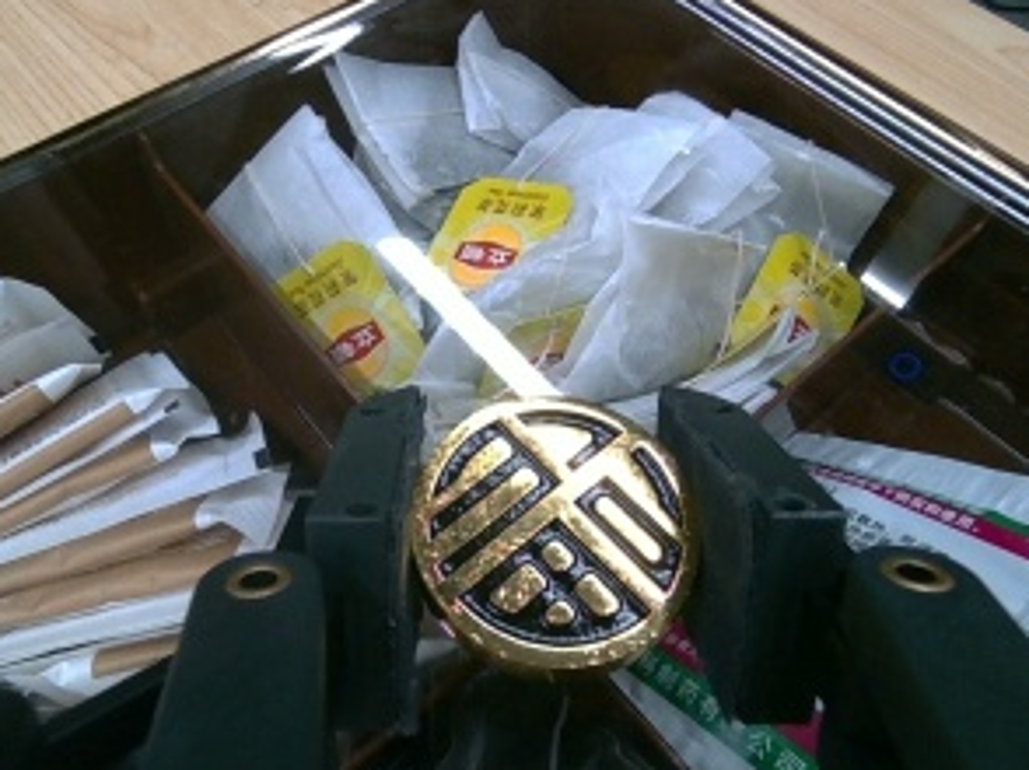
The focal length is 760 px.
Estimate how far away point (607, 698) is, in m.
0.100
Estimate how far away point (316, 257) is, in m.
0.161
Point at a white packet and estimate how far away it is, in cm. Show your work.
Position in the image: (659, 316)
Opposite edges: (619, 396), (704, 231)
Apparent size = √((704 − 619)² + (396 − 231)²) = 186 px
Actual size ≈ 3.5 cm
Depth = focal length × actual size / apparent size = 760 × 3.5 / 186 = 14.3 cm
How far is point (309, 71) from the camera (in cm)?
17.2
